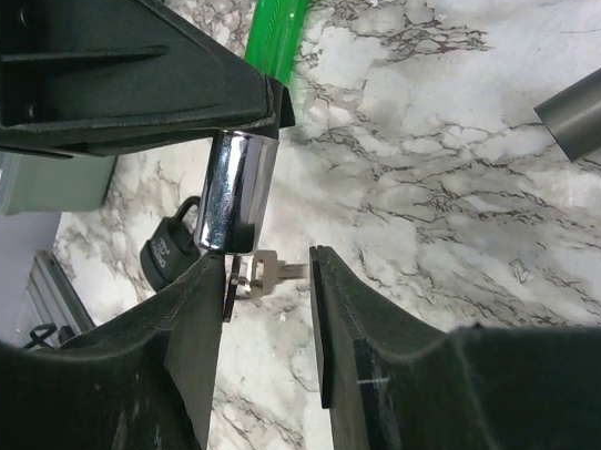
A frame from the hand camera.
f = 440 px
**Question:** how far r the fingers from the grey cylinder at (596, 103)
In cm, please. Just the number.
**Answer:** 13.5

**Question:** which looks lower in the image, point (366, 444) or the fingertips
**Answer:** point (366, 444)

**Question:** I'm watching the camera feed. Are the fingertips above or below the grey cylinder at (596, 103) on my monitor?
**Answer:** below

